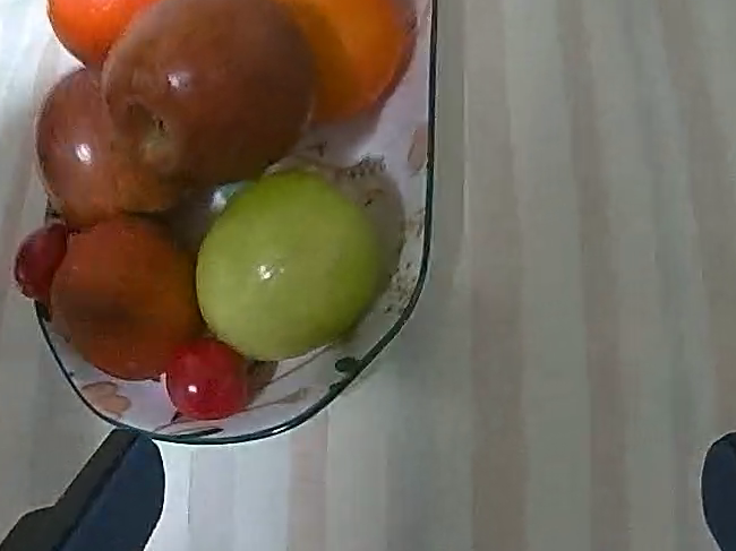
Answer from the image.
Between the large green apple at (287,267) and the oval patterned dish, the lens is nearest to the large green apple.
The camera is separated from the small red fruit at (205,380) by 20.9 centimetres.
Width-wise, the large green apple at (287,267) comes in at 5.2 centimetres.
